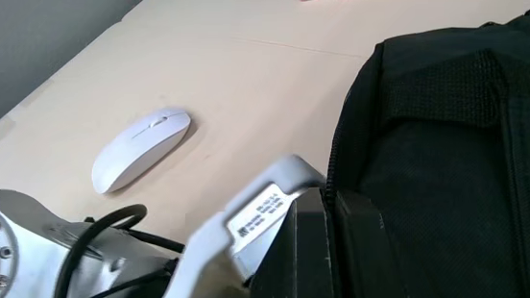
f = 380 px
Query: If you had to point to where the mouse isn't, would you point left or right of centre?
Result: right
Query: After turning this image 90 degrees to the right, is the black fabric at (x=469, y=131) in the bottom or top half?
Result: bottom
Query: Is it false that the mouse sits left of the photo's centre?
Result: no
